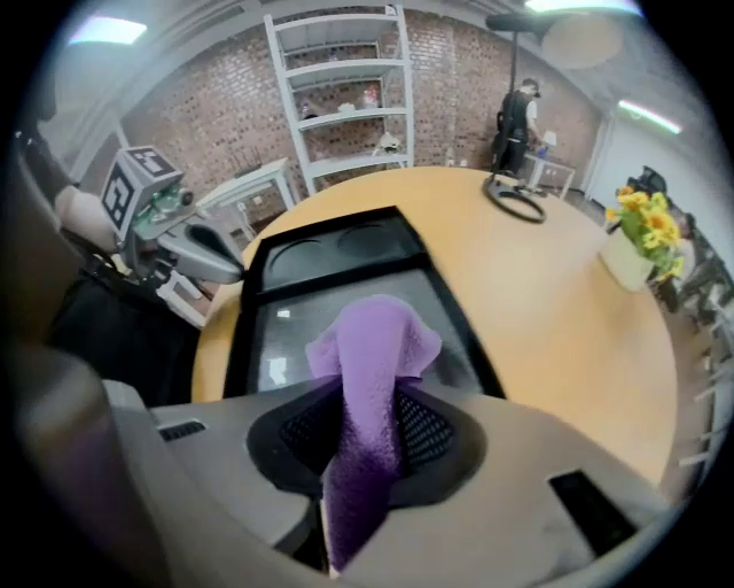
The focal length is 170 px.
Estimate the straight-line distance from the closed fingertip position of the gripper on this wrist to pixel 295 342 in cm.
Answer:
7.9

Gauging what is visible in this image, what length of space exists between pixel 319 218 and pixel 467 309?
1.022ft

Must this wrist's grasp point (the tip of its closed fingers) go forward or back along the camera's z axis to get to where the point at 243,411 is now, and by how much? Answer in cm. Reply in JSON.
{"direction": "back", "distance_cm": 5.8}

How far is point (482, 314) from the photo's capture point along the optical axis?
6.33 inches

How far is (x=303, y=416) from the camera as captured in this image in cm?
6.2

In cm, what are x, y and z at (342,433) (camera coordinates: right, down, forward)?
(-1.5, 8.6, 8.6)

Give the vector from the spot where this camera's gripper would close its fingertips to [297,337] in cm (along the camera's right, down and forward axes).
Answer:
(-6.1, -0.7, 5.2)

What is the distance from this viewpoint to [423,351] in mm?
112

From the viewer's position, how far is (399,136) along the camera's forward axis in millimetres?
1658

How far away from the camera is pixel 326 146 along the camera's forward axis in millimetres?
1606

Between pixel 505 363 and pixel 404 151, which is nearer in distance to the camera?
pixel 505 363

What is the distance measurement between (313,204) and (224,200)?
53.63 inches

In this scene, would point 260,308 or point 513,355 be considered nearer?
point 513,355

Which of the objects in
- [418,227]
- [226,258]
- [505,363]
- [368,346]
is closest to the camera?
[368,346]

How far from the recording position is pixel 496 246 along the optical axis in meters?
0.224

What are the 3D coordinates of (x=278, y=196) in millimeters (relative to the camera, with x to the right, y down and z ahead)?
(-1098, -1136, 1845)

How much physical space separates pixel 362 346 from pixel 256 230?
245.6 cm

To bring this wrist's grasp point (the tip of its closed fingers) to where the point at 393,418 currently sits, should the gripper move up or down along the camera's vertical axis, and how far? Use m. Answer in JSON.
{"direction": "down", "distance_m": 0.023}

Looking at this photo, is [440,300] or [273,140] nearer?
[440,300]

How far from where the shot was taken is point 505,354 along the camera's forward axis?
0.434ft

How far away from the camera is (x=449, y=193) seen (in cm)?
35.4

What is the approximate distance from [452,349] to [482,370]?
3.1 cm

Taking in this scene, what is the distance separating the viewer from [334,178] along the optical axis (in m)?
1.885

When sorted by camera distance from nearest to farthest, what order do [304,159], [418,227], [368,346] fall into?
[368,346] → [418,227] → [304,159]

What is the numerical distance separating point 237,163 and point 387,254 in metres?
2.406

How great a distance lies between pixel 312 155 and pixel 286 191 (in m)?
0.872

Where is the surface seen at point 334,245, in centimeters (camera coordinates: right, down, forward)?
(-4.6, -6.1, 23.3)
